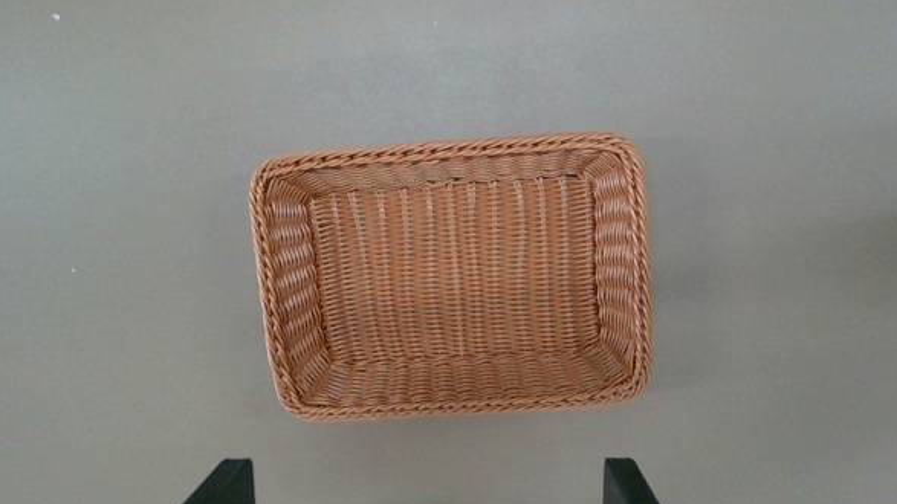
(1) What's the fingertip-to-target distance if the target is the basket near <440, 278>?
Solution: Around 419 millimetres, I'd say.
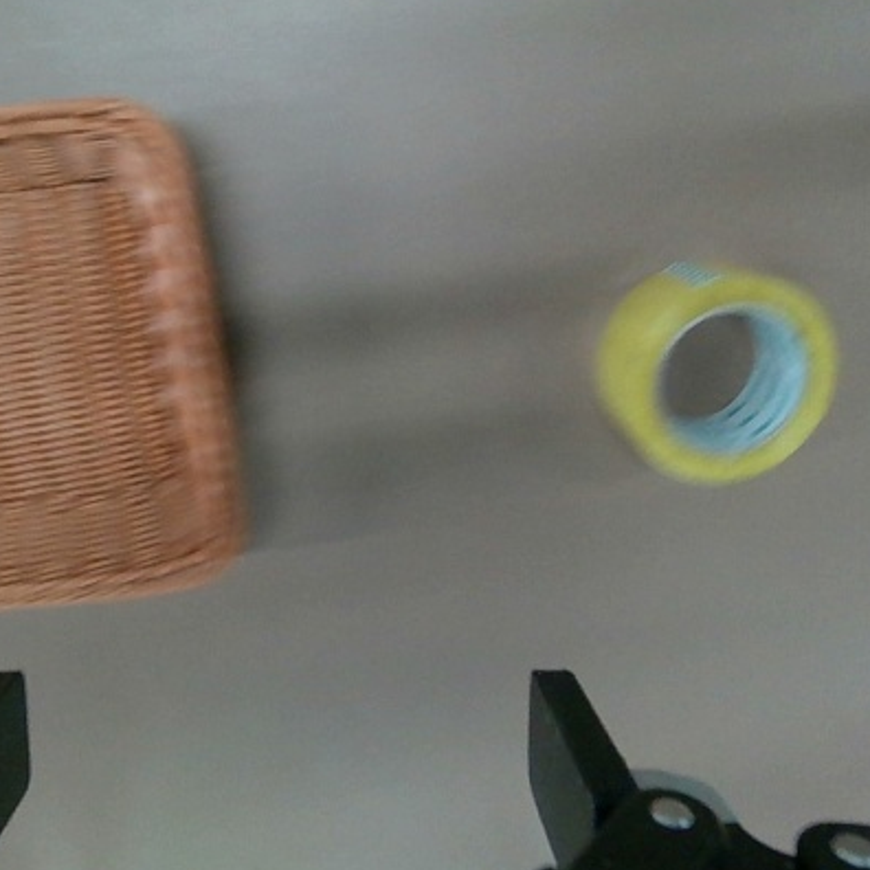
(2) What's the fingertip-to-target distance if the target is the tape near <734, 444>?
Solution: Around 362 millimetres, I'd say.
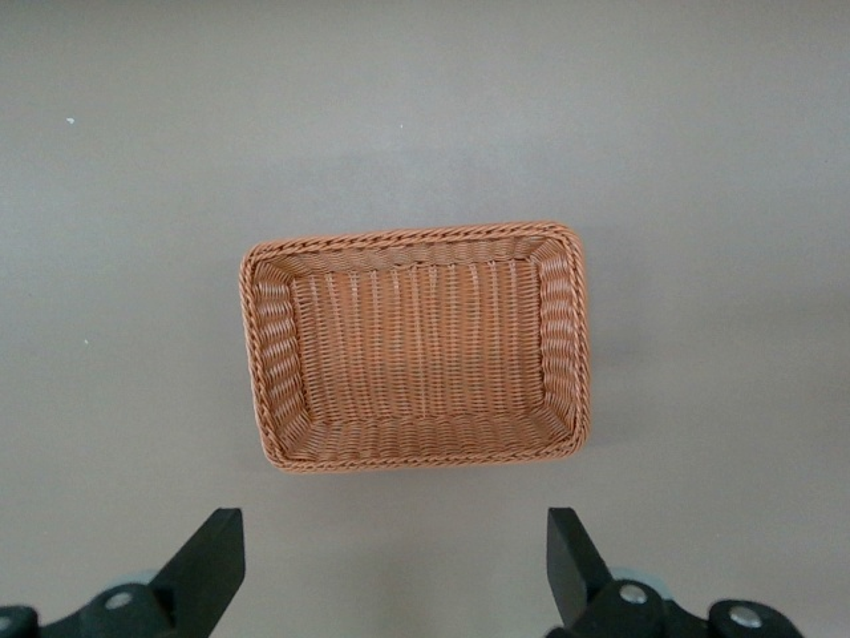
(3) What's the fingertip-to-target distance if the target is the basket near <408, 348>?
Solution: Around 417 millimetres, I'd say.
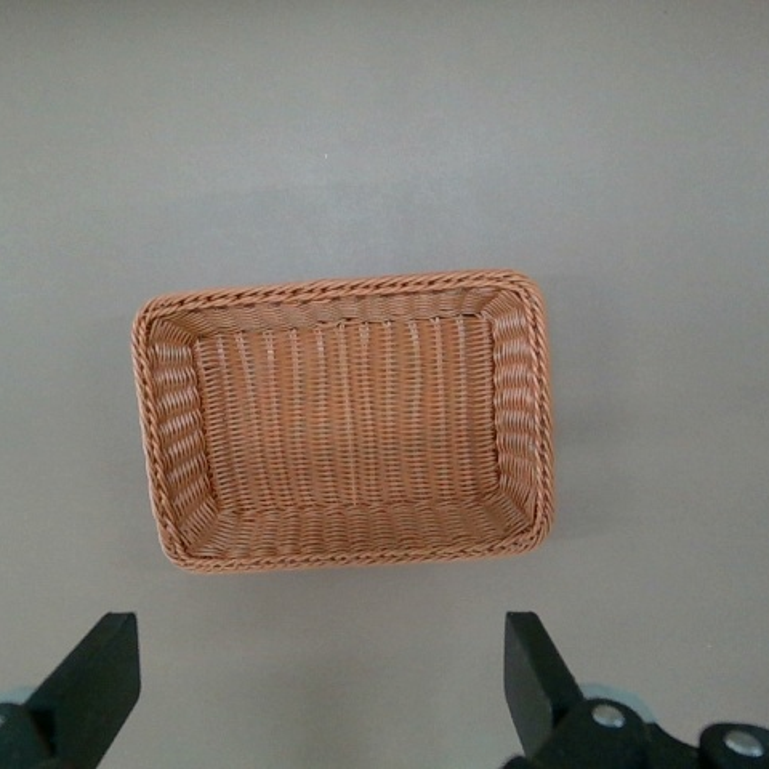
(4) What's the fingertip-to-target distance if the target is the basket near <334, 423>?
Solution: Around 419 millimetres, I'd say.
